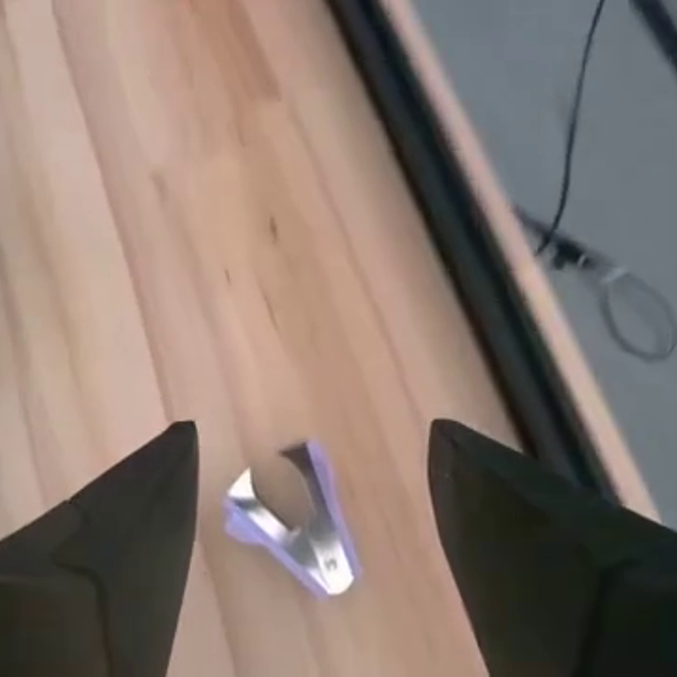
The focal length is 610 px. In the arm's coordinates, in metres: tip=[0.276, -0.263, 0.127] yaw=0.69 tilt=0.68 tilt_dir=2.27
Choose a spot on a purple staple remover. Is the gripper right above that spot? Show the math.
Purple staple remover: at (311, 548)
Spot straight below the gripper: (287, 503)
Error right in the picture ≈ 0.009 m
Error up in the picture ≈ -0.018 m
Picture right, in the arm's axes = (cos(yaw), sin(yaw)) = (cos(0.69), sin(0.69)) = (0.771, 0.637)
Picture up, in the arm's axes = (-sin(yaw), cos(yaw)) = (-0.637, 0.771)
Move = error right · picture right + error up · picture up = 0.009 · (0.771, 0.637) + (-0.018) · (-0.637, 0.771) = (0.018, -0.008) m
Target = tip + move = (0.276, -0.263) + (0.018, -0.008) = (0.294, -0.271) m
Length of the move = √(0.018² + (-0.008)²) = 0.01970 m
Lined up (within 0.02 m)? 0.01970 < 0.02, so yes
